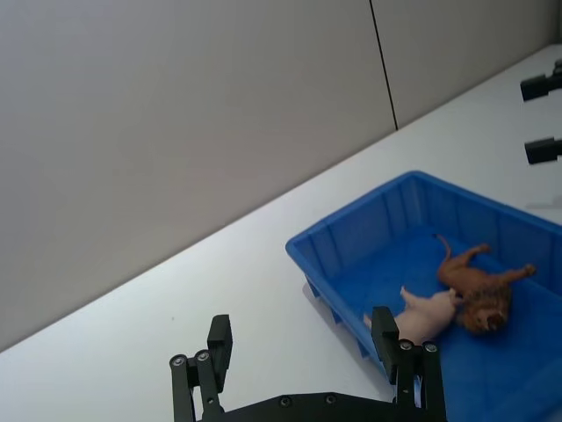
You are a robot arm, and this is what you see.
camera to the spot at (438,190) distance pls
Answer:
0.362m.
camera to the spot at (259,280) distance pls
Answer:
0.450m.
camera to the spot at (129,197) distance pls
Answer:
0.526m.
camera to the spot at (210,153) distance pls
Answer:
0.552m.
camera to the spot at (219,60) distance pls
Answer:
0.510m.
